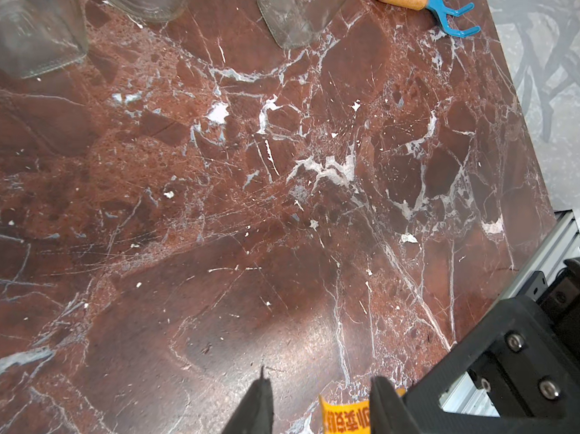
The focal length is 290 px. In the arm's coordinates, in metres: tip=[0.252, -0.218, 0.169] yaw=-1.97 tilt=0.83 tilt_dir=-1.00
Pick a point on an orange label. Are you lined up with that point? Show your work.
Orange label: at (346, 421)
Spot straight below the gripper: (213, 330)
Gap right in the image ~ 0.023 m
Gap up in the image ~ -0.018 m
Image right, in the arm's axes = (cos(yaw), sin(yaw)) = (cos(-1.97), sin(-1.97)) = (-0.389, -0.921)
Image up, in the arm's axes = (-sin(yaw), cos(yaw)) = (0.921, -0.389)
Move = gap right * image right + gap up * image up = 0.023 * (-0.389, -0.921) + (-0.018) * (0.921, -0.389) = (-0.026, -0.014) m
New position = tip + move = (0.252, -0.218) + (-0.026, -0.014) = (0.226, -0.232) m
Distance to move = sqrt((-0.026)**2 + (-0.014)**2) = 0.030 m
Lined up (within 0.02 m)? 0.030 >= 0.02, so no
